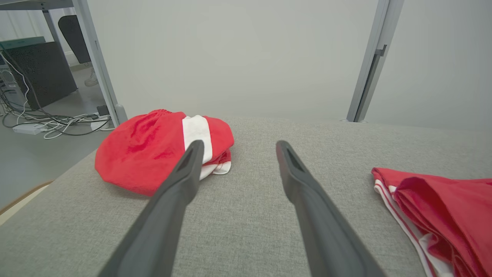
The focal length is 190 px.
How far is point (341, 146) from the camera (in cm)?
32.1
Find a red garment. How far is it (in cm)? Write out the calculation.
Position in the image: (140, 151)
Edges: (96, 169), (230, 130)
Span in pixels = √((230 - 96)² + (169 - 130)²) = 140 px
True span ≈ 18.2 cm
Distance from the camera = focal length · true span / span in pixels = 190 · 18.2 / 140 = 24.7 cm
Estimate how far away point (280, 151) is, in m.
0.096
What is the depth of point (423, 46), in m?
0.551
